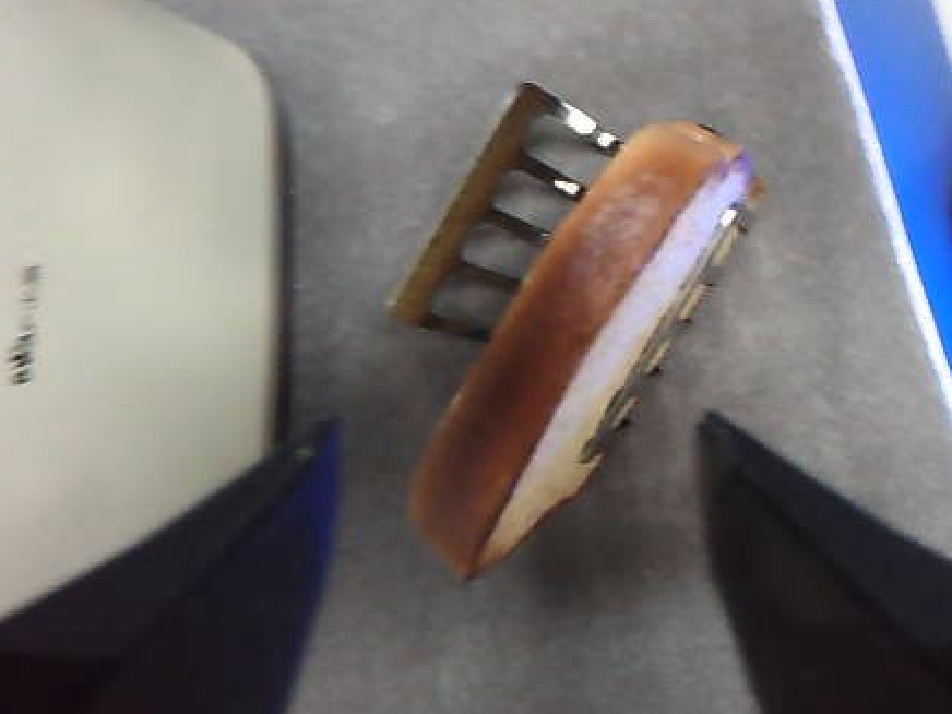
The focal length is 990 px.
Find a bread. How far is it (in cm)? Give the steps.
Location: (625, 256)
Endpoints: (448, 561), (704, 129)
Size in the image = sqrt((704 - 448)**2 + (561 - 129)**2) = 502 px
True size ~ 10.0 cm
Distance = focal length * true size / size in the image = 990 * 10.0 / 502 = 19.7 cm
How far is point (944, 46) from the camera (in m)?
0.30
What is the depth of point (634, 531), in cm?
31.5
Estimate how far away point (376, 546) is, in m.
0.35
